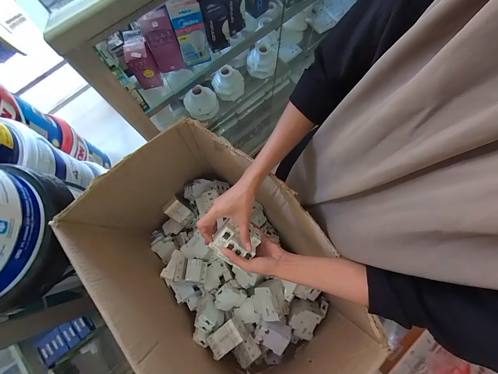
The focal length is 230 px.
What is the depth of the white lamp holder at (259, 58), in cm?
81.5
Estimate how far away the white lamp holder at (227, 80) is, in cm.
78.2
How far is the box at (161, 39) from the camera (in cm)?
51.4
